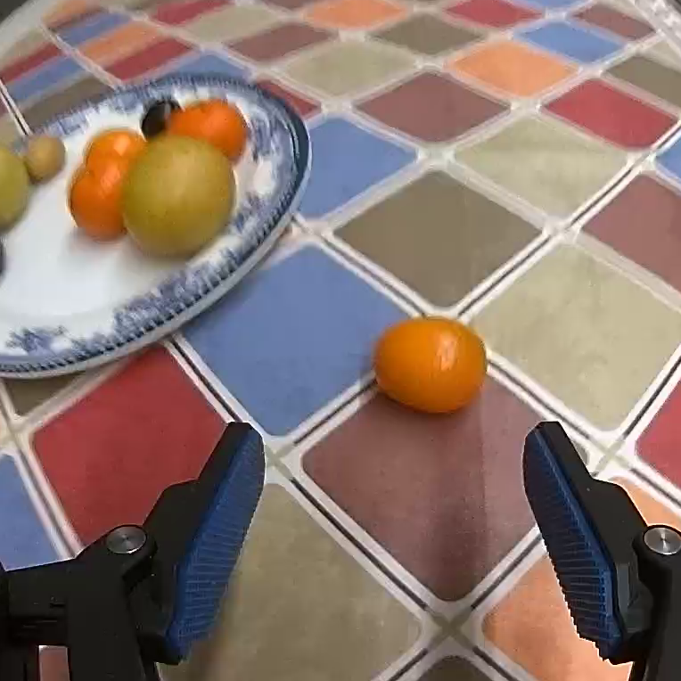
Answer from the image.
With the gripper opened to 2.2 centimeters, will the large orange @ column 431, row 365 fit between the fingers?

no

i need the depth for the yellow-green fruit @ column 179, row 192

approx. 19.8 centimeters

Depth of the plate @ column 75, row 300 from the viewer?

approx. 21.0 centimeters

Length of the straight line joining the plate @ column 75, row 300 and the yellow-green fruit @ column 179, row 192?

approx. 7.1 centimeters

